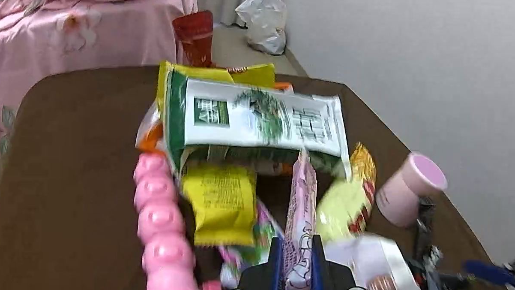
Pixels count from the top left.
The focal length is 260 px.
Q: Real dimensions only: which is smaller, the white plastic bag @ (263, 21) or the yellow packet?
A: the yellow packet
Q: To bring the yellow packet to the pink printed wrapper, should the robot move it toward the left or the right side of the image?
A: right
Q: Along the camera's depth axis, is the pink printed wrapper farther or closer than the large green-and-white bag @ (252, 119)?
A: closer
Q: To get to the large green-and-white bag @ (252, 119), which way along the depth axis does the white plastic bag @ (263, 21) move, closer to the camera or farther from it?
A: closer
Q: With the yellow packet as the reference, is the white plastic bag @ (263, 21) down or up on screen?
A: up
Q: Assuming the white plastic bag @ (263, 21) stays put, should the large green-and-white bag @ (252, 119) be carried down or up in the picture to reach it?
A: up
